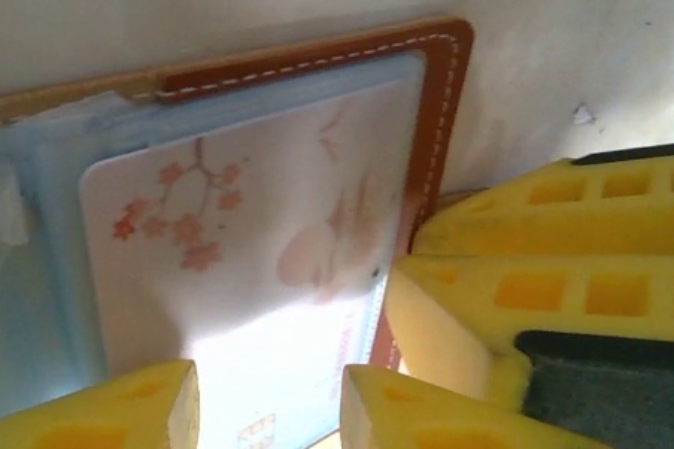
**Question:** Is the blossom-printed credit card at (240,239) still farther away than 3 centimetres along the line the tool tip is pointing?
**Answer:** No.

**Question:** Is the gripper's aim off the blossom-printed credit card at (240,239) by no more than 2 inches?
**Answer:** Yes.

